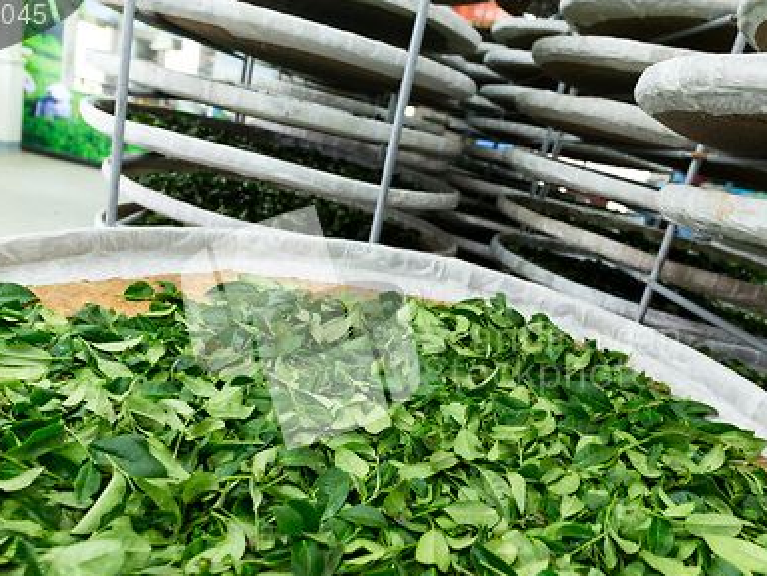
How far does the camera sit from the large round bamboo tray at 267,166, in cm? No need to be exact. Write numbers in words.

One hundred seventy-two centimetres.

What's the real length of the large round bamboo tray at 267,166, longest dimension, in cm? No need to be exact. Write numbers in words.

Ninety-six centimetres.

